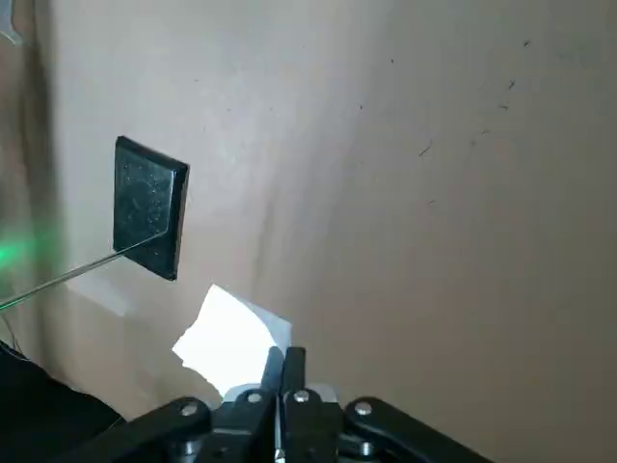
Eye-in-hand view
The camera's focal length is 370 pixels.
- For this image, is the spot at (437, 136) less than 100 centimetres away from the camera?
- yes
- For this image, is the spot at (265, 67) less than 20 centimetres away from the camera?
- no
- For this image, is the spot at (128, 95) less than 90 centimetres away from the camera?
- yes
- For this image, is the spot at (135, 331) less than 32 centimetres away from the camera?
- no
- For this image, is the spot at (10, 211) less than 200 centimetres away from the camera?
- yes
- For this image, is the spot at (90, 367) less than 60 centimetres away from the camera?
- no
